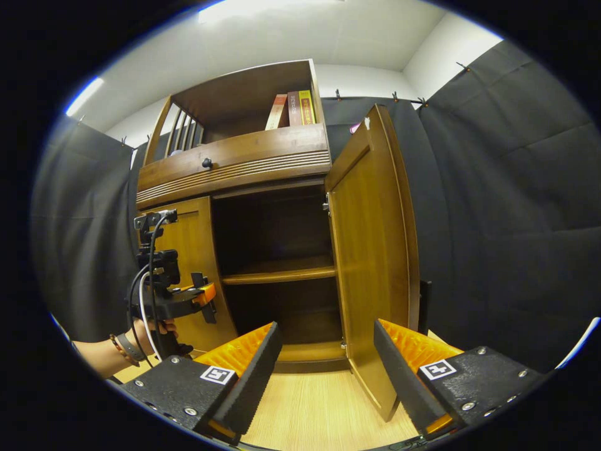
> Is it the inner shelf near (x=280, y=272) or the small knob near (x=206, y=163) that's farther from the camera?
The inner shelf.
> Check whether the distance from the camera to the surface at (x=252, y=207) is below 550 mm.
No.
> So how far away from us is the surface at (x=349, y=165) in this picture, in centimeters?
23.9 cm.
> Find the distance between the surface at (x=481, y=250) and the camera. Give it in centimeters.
69.0 cm.
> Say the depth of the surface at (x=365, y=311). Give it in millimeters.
248 mm.
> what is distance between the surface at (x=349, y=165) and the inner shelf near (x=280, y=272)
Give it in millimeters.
354 mm.
